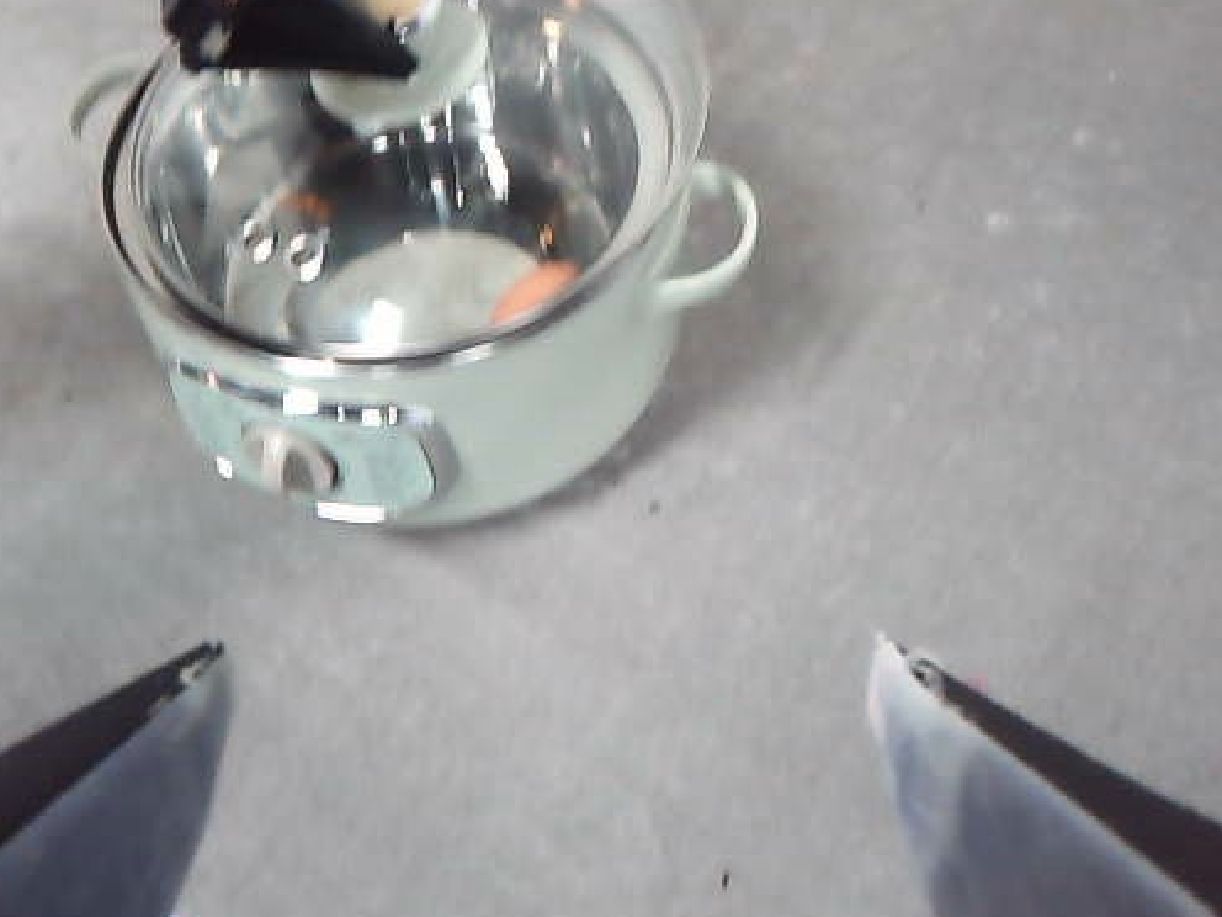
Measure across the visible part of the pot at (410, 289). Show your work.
Physical span ≈ 24.0 cm
Edge pixels: (153, 342), (705, 105)
Span in pixels = sqrt((705 - 153)^2 + (342 - 105)^2) = 601 px
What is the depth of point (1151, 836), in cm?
8.9
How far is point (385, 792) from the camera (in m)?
0.454
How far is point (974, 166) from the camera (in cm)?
62.0
